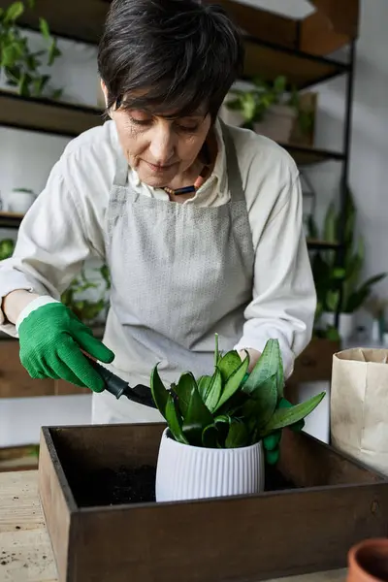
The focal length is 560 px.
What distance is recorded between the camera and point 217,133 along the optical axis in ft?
3.57

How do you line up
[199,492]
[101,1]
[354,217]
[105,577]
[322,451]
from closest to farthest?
[105,577] < [199,492] < [322,451] < [101,1] < [354,217]

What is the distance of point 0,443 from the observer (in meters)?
2.15

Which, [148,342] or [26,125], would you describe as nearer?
[148,342]

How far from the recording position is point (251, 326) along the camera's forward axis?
1.00 meters

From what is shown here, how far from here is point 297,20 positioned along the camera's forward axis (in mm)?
2639

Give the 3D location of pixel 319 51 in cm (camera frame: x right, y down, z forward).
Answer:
(57, -109, 253)

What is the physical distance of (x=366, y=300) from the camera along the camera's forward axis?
287 cm

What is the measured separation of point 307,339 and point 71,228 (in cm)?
48

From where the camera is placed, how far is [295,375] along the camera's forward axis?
7.39 feet

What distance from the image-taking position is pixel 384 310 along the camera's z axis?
9.43 feet

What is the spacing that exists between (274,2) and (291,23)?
0.73 metres

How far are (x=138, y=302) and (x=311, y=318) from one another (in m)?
0.34

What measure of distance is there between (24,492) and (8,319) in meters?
0.28

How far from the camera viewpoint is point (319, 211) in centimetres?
280

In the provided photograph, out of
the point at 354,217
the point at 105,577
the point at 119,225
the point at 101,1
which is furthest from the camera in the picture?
the point at 354,217

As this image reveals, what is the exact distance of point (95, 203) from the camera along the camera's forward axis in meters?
1.05

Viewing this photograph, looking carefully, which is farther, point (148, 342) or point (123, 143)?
point (148, 342)

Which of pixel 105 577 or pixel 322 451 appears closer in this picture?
pixel 105 577

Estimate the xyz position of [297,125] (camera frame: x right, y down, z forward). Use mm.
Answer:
(446, -714, 2404)

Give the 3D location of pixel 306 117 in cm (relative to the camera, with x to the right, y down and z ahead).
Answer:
(49, -76, 243)

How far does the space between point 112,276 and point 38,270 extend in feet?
0.60

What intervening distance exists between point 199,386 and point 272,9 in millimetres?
1757
